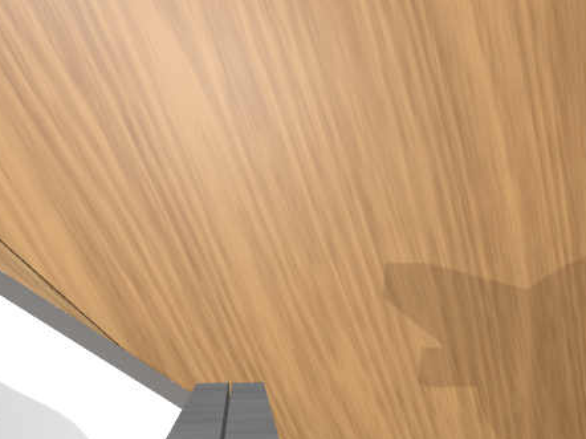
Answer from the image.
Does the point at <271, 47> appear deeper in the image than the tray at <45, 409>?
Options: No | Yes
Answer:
No
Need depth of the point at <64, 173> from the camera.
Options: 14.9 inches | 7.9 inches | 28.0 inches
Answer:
7.9 inches
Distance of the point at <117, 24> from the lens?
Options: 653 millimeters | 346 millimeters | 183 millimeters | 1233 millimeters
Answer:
183 millimeters
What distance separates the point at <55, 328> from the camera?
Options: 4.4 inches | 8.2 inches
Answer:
8.2 inches
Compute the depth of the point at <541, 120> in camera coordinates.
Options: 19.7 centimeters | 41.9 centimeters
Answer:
19.7 centimeters
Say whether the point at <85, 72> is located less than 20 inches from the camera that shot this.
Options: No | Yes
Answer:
Yes
